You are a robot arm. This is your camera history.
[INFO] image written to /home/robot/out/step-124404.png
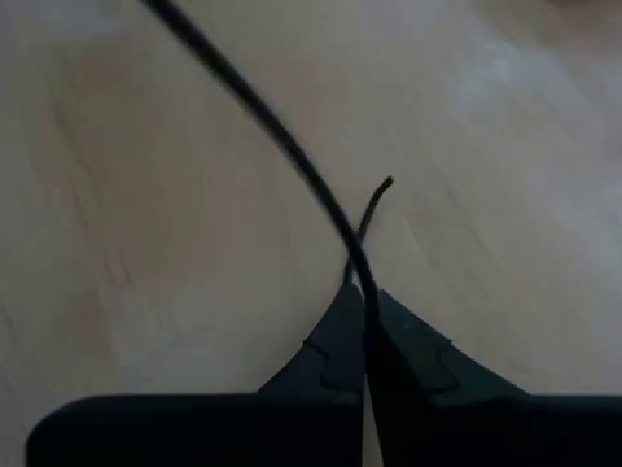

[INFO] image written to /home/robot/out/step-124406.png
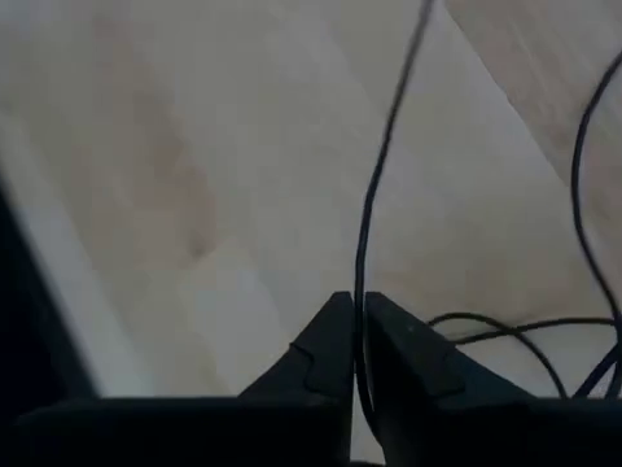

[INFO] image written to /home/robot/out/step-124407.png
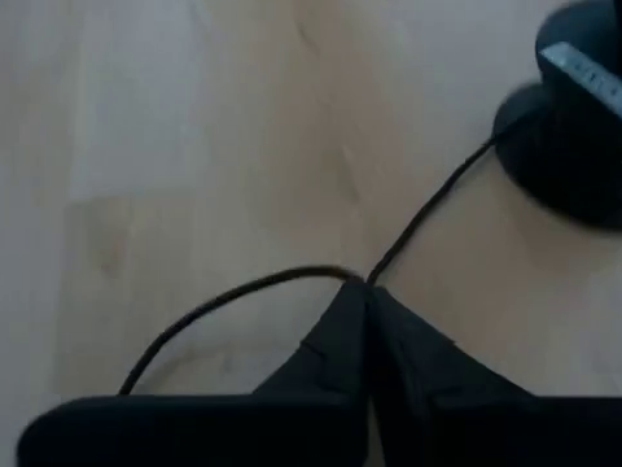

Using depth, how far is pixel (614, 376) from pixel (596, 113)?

Looks like 6.5 cm.

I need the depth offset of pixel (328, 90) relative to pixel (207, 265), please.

My estimate is 2.9 cm.

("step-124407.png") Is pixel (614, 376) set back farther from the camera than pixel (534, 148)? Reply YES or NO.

NO

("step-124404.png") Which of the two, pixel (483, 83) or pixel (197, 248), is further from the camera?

pixel (483, 83)

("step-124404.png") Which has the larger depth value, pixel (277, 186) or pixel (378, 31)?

Pixel (378, 31), by depth.

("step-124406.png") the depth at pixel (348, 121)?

The camera is 17.9 cm from pixel (348, 121).

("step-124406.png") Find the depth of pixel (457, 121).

I'd say 16.4 cm.

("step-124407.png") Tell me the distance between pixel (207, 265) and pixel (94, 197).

It's about 4.0 cm.

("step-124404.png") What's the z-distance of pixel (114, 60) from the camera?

Depth: 13.8 cm.

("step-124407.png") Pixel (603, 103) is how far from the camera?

10.3 cm or so.

